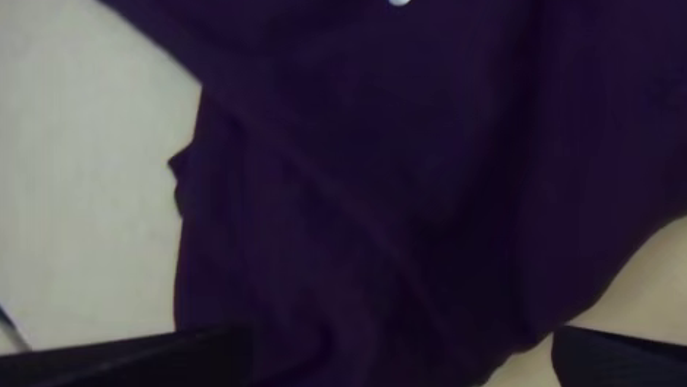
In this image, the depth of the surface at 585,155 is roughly 17 cm.
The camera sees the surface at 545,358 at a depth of 20 cm.
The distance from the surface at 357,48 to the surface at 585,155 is 10 cm.
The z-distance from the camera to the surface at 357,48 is 20 cm.
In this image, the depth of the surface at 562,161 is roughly 17 cm.
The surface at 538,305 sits 17 cm from the camera.
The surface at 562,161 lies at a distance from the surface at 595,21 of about 6 cm.
